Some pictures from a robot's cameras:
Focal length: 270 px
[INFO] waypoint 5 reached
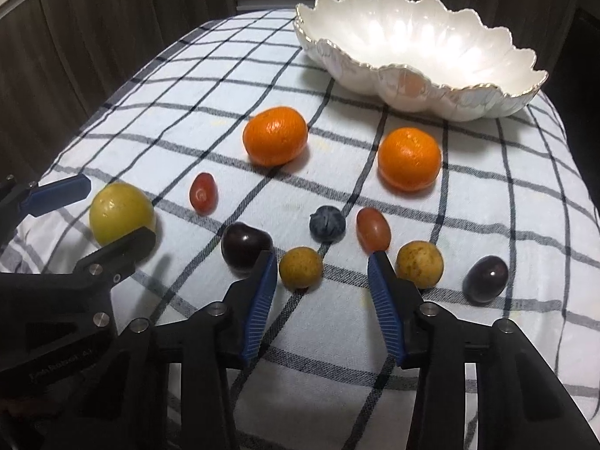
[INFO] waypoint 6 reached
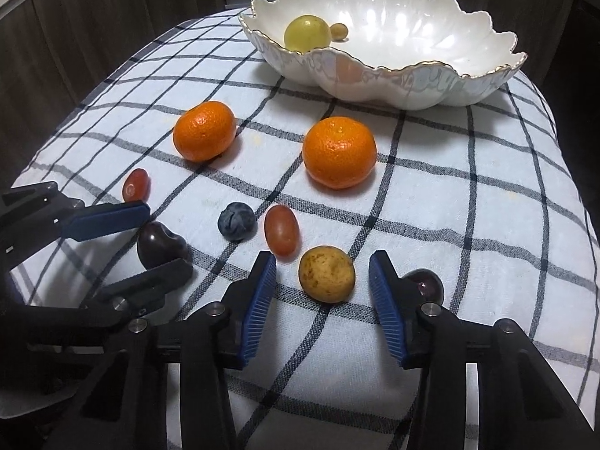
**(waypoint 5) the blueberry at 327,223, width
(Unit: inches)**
About 0.9 inches.

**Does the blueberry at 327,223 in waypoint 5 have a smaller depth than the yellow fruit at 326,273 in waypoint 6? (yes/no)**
No.

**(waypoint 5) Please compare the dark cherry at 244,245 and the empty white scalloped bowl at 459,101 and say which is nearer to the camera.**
The dark cherry.

